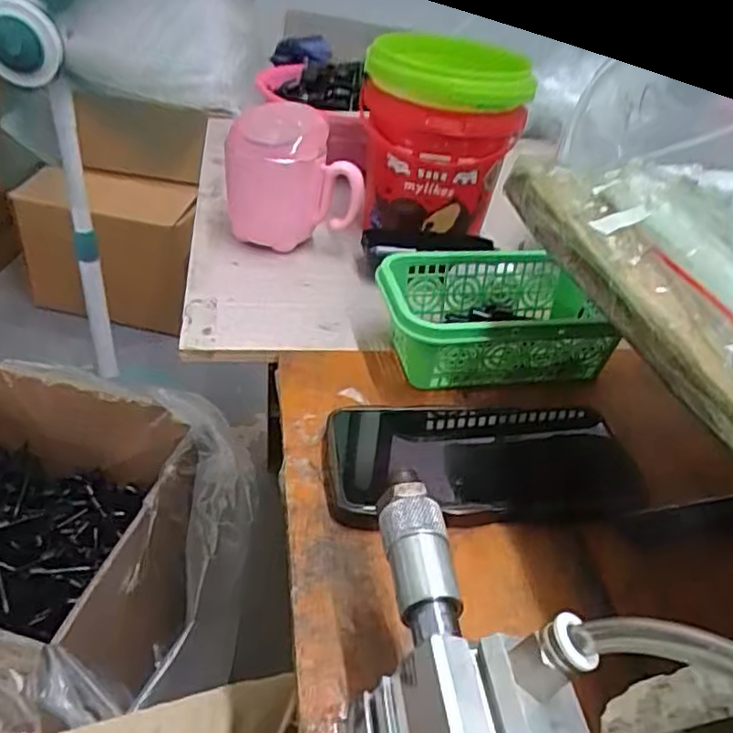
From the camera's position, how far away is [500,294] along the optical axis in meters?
0.460

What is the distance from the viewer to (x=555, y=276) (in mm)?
464

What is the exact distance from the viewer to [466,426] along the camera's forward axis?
42.2 cm

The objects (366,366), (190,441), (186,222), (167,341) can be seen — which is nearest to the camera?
(366,366)

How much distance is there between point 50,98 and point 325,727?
0.935 m

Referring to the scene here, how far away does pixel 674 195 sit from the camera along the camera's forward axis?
11.89 inches

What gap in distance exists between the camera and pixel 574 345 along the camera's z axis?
0.402 m

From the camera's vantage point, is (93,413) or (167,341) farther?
(167,341)

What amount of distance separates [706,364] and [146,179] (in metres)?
1.534

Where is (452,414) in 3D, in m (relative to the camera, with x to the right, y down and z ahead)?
(0.055, 0.031, 0.411)

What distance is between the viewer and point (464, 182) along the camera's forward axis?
51.7 cm

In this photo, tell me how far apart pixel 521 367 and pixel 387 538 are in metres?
0.209

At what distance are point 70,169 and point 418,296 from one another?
80.0 centimetres

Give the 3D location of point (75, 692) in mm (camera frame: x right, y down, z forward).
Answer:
(-234, 262, 517)

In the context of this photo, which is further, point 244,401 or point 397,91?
point 244,401

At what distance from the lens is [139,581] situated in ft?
2.113

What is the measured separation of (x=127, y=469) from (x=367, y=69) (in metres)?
0.560

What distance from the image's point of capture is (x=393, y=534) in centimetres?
23.0

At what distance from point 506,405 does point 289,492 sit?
0.517 feet

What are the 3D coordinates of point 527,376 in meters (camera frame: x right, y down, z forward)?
(0.105, 0.006, 0.418)

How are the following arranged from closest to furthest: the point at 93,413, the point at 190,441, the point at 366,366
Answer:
the point at 366,366 → the point at 190,441 → the point at 93,413

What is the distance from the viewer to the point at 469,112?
488 mm

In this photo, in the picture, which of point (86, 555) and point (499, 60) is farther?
point (86, 555)
